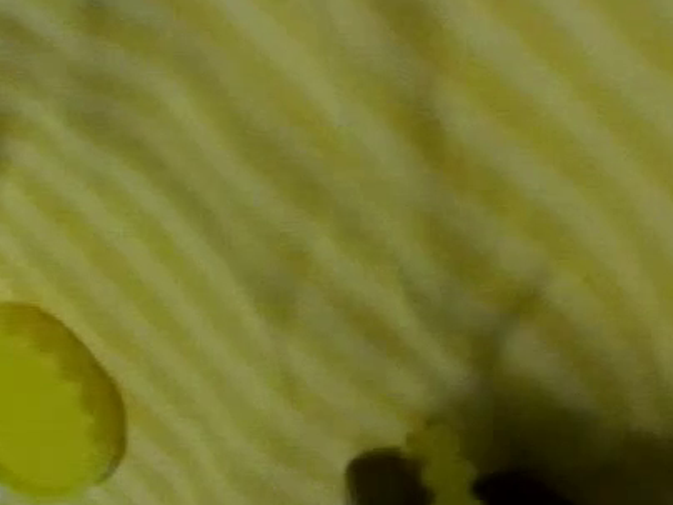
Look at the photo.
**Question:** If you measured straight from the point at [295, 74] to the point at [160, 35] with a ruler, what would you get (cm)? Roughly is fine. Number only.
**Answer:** 2

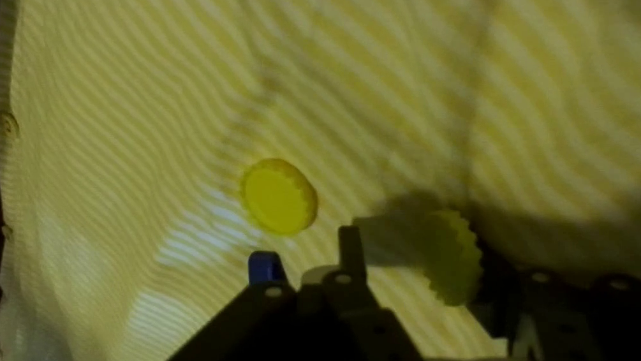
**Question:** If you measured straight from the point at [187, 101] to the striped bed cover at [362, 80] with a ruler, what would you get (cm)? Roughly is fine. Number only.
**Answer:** 8

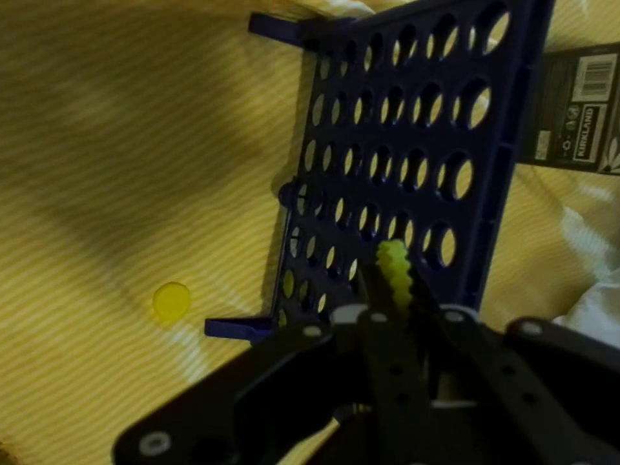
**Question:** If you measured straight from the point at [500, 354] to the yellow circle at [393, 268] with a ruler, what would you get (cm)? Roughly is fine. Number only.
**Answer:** 6

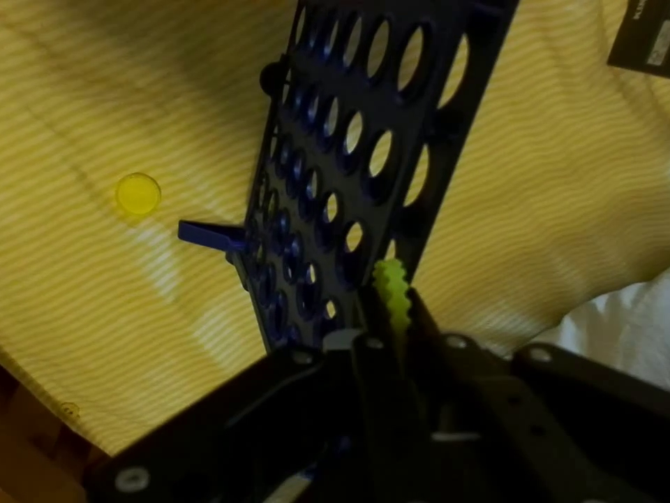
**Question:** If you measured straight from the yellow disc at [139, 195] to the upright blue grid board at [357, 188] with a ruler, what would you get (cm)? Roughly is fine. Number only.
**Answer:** 24

